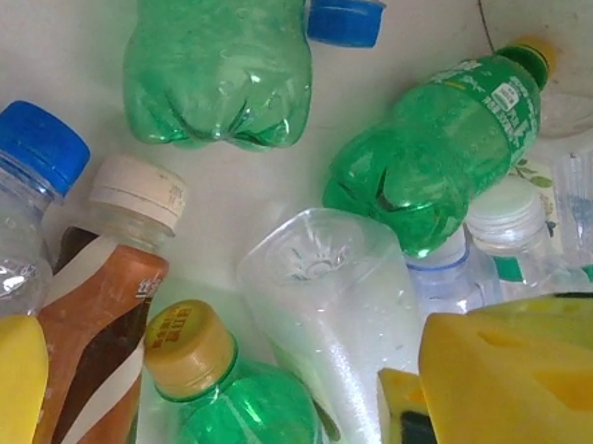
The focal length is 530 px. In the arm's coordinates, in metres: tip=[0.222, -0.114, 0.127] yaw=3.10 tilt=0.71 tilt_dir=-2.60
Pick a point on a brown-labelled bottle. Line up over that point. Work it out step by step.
Brown-labelled bottle: pixel (108, 322)
Going straight down, the gripper lands at: (66, 238)
Gap right in the image: about 0.006 m
Gap up in the image: about -0.023 m
Image right, in the arm's axes = (cos(yaw), sin(yaw)) = (cos(3.10), sin(3.10)) = (-0.999, 0.042)
Image up, in the arm's axes = (-sin(yaw), cos(yaw)) = (-0.042, -0.999)
Move = gap right * image right + gap up * image up = 0.006 * (-0.999, 0.042) + (-0.023) * (-0.042, -0.999) = (-0.005, 0.023) m
New position = tip + move = (0.222, -0.114) + (-0.005, 0.023) = (0.217, -0.091) m
Distance to move = sqrt((-0.005)^2 + 0.023^2) = 0.024 m
Lined up before moving (within 0.02 m)? 0.024 >= 0.02, so no
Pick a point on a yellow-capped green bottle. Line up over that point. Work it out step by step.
Yellow-capped green bottle: pixel (243, 416)
Going straight down, the gripper lands at: (66, 238)
Gap right in the image: about 0.052 m
Gap up in the image: about -0.066 m
Image right, in the arm's axes = (cos(yaw), sin(yaw)) = (cos(3.10), sin(3.10)) = (-0.999, 0.042)
Image up, in the arm's axes = (-sin(yaw), cos(yaw)) = (-0.042, -0.999)
Move = gap right * image right + gap up * image up = 0.052 * (-0.999, 0.042) + (-0.066) * (-0.042, -0.999) = (-0.049, 0.068) m
New position = tip + move = (0.222, -0.114) + (-0.049, 0.068) = (0.173, -0.046) m
Distance to move = sqrt((-0.049)^2 + 0.068^2) = 0.084 m
Lined up before moving (within 0.02 m)? 0.084 >= 0.02, so no
